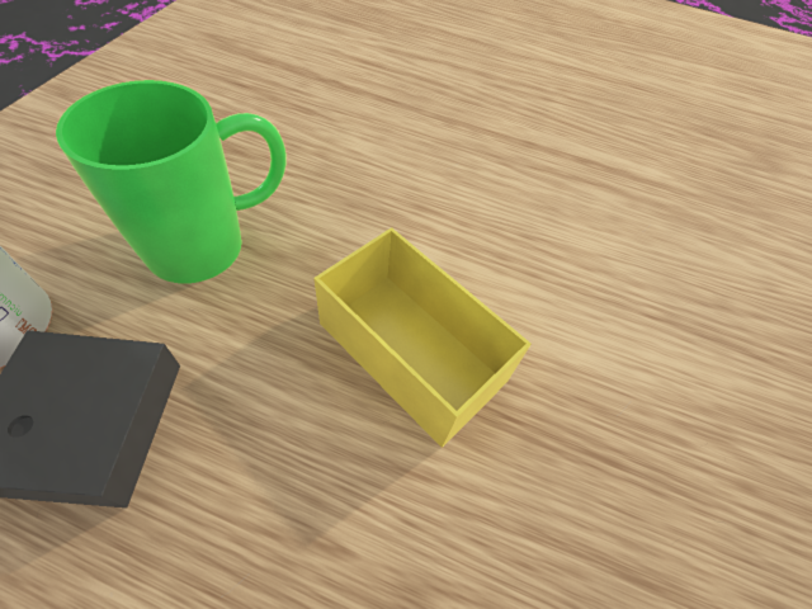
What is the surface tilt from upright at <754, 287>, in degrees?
Around 90 deg
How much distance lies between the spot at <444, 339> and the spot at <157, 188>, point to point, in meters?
Around 0.181 m
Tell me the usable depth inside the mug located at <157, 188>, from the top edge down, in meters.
Around 0.093 m
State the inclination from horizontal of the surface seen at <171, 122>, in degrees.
Around 88 deg
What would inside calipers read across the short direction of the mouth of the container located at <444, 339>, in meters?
Around 0.055 m
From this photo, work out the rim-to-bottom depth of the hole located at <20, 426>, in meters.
Around 0.003 m
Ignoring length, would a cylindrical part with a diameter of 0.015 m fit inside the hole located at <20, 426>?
Nope
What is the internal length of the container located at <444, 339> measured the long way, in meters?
Around 0.104 m
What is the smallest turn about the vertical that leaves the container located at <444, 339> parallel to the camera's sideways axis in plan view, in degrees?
Around 46 deg
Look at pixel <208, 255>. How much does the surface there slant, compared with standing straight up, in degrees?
Around 5 deg
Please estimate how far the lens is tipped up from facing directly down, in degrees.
Around 34 deg
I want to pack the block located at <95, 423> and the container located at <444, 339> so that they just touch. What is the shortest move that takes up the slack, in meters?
Around 0.085 m
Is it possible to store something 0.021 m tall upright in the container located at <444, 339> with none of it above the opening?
Yep
